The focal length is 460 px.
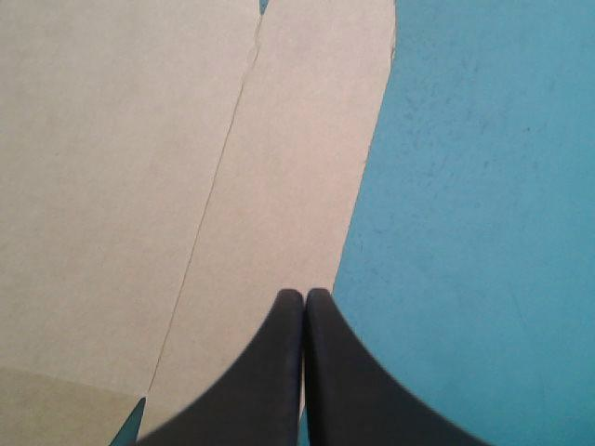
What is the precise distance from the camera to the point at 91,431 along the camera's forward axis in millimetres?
286

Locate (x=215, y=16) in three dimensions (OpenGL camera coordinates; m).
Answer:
(-0.057, 0.130, -0.324)

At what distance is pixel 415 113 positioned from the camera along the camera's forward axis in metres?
0.337

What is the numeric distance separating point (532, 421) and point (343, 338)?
0.308 metres

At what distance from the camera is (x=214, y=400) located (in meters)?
0.071

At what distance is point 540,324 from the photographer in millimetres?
333

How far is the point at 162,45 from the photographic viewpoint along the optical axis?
12.50 inches

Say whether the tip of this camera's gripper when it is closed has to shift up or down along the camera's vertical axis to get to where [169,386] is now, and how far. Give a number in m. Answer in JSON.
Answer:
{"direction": "down", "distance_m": 0.086}

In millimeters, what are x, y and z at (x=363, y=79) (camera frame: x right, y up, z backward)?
(48, 89, -334)

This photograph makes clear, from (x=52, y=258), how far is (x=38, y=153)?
6.8cm

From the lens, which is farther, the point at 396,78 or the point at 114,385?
the point at 396,78

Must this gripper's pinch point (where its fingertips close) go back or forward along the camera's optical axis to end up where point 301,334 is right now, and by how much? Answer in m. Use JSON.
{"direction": "back", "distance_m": 0.025}

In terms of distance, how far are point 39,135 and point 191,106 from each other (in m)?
0.098

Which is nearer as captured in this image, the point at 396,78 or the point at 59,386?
the point at 59,386

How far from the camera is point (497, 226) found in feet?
1.103

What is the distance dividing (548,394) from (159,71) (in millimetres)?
354

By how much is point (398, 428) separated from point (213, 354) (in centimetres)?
25.7

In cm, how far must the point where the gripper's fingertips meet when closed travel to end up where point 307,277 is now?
19.3

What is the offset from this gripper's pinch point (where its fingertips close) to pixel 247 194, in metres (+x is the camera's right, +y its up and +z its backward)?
(-0.035, 0.037, -0.193)

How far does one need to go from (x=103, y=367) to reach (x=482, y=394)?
25.4cm

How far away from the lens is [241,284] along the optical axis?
308 millimetres

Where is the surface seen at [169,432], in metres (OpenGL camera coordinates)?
(-0.017, -0.031, -0.061)

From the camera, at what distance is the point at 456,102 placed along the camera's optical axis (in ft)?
1.121

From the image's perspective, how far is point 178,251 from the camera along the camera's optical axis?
305mm
